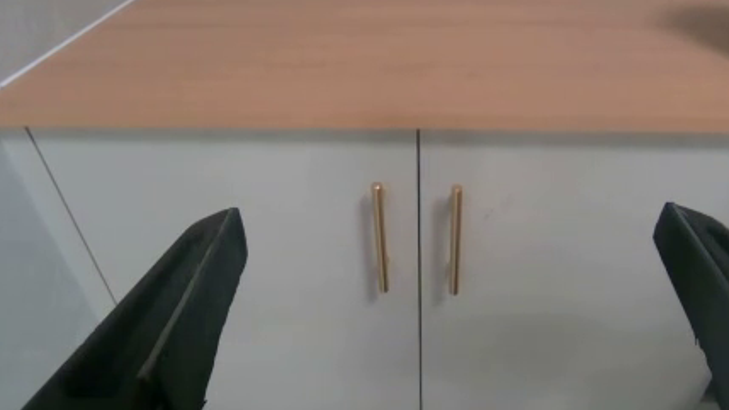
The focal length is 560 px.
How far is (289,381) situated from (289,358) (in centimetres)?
5.5

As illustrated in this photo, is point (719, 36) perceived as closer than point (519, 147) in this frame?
No

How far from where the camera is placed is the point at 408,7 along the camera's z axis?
74.6cm

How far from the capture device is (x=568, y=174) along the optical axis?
51.3 centimetres

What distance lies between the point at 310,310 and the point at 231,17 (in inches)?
14.77

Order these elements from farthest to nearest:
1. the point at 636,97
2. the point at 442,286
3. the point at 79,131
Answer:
the point at 442,286 > the point at 79,131 > the point at 636,97

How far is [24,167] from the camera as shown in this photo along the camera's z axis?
1.925 feet

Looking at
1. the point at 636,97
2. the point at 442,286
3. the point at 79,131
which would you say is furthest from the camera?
the point at 442,286

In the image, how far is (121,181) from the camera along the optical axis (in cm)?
58.0

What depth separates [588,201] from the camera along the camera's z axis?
0.529 m

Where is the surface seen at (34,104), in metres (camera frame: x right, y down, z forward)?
(-0.301, -0.090, 0.549)

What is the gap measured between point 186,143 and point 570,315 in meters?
0.451

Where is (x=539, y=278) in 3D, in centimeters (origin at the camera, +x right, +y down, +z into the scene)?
(19.0, 7.9, 59.7)

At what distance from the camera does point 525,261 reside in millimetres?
585

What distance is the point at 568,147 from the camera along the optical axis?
496 millimetres

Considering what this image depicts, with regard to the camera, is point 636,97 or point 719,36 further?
point 719,36

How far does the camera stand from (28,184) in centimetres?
59.9

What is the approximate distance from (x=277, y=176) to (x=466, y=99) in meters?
0.192

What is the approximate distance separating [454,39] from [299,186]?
243mm

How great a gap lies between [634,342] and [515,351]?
5.65 inches

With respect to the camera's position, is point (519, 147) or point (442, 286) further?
point (442, 286)

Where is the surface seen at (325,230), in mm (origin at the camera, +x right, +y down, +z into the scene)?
(-40, 27, 588)

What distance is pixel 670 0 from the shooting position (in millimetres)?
732
